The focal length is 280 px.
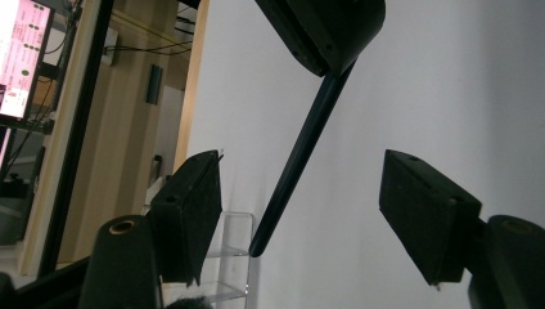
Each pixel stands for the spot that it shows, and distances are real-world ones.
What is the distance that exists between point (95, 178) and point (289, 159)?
141.5cm

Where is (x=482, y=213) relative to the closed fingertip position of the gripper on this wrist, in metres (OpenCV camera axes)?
(0.111, 0.026, 0.046)

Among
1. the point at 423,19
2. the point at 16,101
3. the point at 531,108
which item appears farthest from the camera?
the point at 16,101

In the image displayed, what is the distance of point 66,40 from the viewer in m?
1.545

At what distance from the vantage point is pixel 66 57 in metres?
1.461

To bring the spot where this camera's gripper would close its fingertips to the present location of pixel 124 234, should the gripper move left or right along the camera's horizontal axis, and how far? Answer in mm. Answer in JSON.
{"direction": "left", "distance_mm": 45}

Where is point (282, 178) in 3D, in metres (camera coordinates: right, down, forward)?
(0.003, 0.008, 0.097)

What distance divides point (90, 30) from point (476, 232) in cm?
132.6

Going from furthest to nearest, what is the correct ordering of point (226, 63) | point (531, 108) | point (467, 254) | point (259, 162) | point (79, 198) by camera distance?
1. point (79, 198)
2. point (226, 63)
3. point (259, 162)
4. point (531, 108)
5. point (467, 254)

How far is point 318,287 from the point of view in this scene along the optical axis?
232mm

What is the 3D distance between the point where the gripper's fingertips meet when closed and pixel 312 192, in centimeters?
14.6

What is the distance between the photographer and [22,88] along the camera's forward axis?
4.703ft

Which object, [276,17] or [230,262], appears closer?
[276,17]

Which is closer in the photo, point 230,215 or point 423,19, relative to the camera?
point 423,19

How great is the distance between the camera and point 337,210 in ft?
0.761

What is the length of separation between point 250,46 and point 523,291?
380mm

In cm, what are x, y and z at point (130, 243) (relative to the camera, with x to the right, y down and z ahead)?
(-3.2, 2.0, 6.2)

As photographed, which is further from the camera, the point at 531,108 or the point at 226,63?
the point at 226,63

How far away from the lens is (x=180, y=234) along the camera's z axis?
7.2 cm

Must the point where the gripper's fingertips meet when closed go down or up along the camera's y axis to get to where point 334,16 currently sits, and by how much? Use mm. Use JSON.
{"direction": "up", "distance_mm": 46}

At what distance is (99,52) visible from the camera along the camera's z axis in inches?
39.79

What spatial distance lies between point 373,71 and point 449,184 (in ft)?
0.587

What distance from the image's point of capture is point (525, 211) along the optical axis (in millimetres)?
147

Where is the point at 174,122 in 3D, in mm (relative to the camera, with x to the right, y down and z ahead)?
(-745, -238, 2101)

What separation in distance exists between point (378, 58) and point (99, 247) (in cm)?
23.1

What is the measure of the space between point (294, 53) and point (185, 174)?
0.186 ft

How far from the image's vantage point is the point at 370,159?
218 mm
